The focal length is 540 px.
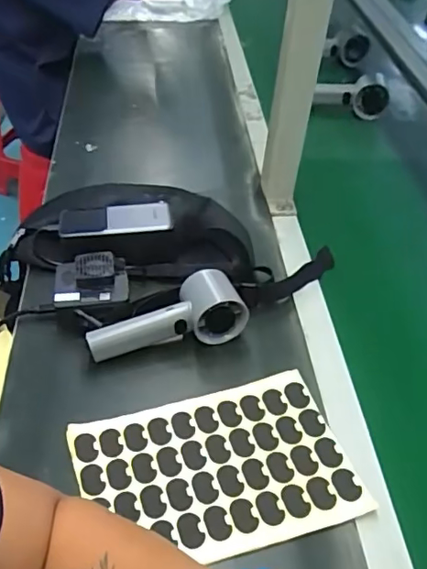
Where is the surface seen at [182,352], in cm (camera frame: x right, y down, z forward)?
(-3.3, 7.4, 55.3)

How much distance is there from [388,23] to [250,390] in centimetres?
108.4

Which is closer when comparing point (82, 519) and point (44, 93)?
point (82, 519)

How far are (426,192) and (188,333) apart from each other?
477 millimetres

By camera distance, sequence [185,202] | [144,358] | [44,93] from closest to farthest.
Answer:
[144,358] → [185,202] → [44,93]

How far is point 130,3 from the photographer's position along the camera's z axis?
53.44 inches

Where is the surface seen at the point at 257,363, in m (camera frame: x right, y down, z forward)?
(0.044, 0.083, 0.539)

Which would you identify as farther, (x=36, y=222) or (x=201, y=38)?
(x=201, y=38)

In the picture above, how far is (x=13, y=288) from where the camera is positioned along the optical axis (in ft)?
2.303

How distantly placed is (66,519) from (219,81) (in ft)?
2.908

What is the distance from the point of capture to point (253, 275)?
0.619 m

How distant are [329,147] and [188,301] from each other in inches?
19.50

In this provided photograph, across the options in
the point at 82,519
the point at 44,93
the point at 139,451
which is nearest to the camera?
the point at 82,519

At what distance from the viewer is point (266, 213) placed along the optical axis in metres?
0.754

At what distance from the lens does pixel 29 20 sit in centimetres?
117.9

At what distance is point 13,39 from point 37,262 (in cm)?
80.5

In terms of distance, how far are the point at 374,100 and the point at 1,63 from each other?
32.89 inches

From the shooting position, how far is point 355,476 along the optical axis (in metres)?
0.429

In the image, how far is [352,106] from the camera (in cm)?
99.3

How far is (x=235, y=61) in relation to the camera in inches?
46.99

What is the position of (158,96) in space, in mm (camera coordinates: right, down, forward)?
(-105, -336, 1061)

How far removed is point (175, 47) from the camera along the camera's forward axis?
1.231m
